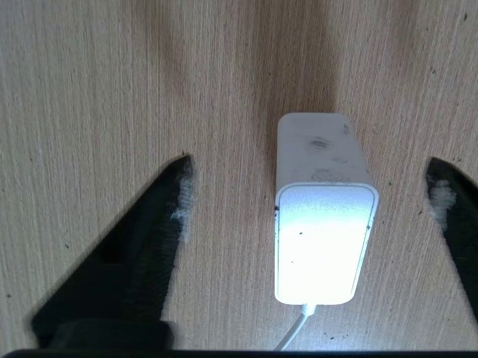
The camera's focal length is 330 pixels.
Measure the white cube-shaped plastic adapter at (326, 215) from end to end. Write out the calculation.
Physical size ≈ 7.4 cm
Edges: (324, 304), (329, 113)
Apparent size = √((329 − 324)² + (304 − 113)²) = 191 px
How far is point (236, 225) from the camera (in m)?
0.177
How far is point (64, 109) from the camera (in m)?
0.152
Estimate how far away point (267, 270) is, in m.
0.184
